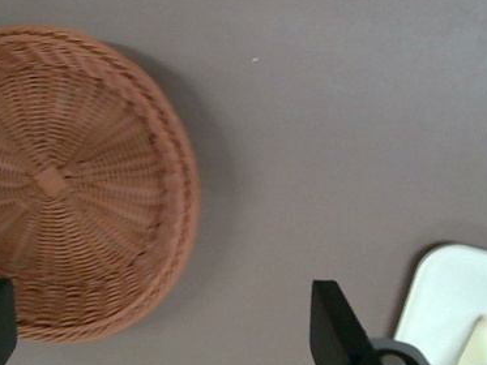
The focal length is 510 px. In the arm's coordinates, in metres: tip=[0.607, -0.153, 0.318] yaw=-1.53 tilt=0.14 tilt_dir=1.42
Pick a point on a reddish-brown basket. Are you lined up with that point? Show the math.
Reddish-brown basket: pixel (46, 184)
Spot straight below the gripper: (235, 134)
Error right in the image ~ -0.181 m
Error up in the image ~ -0.049 m
Image right, in the arm's axes = (cos(yaw), sin(yaw)) = (cos(-1.53), sin(-1.53)) = (0.041, -0.999)
Image up, in the arm's axes = (-sin(yaw), cos(yaw)) = (0.999, 0.041)
Move = error right * image right + error up * image up = -0.181 * (0.041, -0.999) + (-0.049) * (0.999, 0.041) = (-0.056, 0.179) m
Target = tip + move = (0.607, -0.153) + (-0.056, 0.179) = (0.551, 0.026) m
Length of the move = sqrt((-0.056)**2 + 0.179**2) = 0.188 m
Lined up (within 0.02 m)? 0.188 >= 0.02, so no
